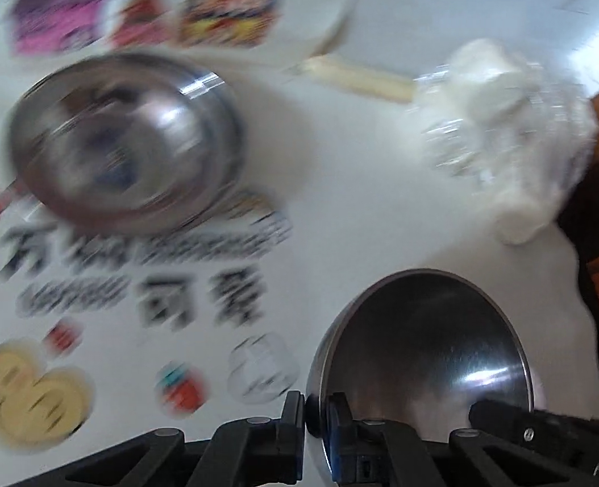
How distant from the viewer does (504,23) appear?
15.39 inches

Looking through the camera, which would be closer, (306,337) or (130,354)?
(130,354)

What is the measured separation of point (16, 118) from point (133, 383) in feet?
0.629

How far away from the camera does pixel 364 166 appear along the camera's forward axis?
1.271 feet

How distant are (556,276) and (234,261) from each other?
0.394 m

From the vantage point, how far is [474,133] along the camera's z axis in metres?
0.376

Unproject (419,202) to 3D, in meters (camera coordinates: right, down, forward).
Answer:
(0.115, -0.041, 0.399)

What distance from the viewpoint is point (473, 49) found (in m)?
0.339

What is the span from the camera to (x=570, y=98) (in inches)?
13.93

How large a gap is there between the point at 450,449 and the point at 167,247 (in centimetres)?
23.4

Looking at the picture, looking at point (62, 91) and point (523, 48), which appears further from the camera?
point (523, 48)

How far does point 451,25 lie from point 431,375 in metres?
0.371

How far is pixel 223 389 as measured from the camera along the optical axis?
0.254 meters

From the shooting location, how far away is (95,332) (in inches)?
9.28

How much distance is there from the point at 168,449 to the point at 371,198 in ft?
1.050

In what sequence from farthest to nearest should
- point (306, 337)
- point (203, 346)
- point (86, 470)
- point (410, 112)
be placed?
1. point (410, 112)
2. point (306, 337)
3. point (203, 346)
4. point (86, 470)

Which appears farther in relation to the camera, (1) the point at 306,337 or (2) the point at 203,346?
(1) the point at 306,337

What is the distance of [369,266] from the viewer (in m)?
0.342

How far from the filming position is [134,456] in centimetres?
7.8

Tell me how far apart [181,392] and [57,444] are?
3.37 inches

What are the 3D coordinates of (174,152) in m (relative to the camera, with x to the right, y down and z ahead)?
(-0.092, -0.069, 0.301)

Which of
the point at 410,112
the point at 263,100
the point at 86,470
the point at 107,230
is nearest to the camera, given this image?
the point at 86,470

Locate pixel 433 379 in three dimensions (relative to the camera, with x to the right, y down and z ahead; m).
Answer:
(0.064, 0.064, 0.188)
